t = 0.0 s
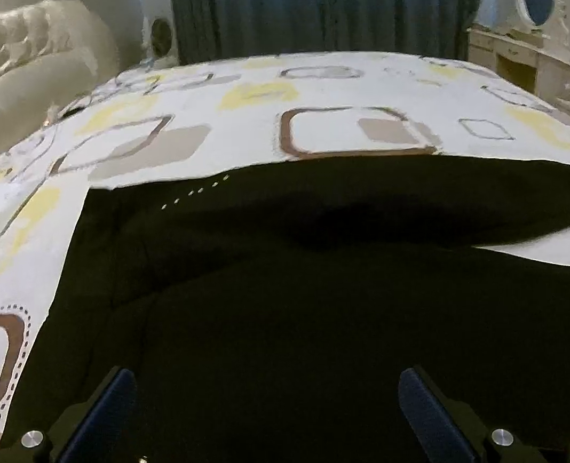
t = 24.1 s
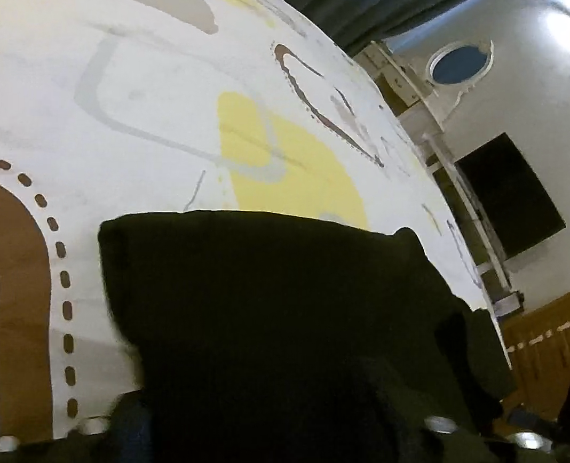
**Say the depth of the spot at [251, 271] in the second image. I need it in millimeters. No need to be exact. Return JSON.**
{"value_mm": 140}

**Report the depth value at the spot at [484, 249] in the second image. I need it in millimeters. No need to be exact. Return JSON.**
{"value_mm": 1885}

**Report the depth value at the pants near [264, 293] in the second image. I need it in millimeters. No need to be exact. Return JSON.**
{"value_mm": 140}

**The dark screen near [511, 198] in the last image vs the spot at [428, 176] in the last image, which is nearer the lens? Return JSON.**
{"value": "spot at [428, 176] in the last image"}

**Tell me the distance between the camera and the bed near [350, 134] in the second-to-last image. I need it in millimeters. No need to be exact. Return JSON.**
{"value_mm": 504}

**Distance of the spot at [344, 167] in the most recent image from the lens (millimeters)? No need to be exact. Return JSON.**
{"value_mm": 385}

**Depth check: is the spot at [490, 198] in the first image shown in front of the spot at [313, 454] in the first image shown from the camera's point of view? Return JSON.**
{"value": false}

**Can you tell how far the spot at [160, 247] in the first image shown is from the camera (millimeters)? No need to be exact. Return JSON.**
{"value_mm": 262}

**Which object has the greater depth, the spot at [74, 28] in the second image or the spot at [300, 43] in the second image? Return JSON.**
{"value": "spot at [300, 43] in the second image"}

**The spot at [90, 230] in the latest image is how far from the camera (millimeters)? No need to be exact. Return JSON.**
{"value_mm": 110}

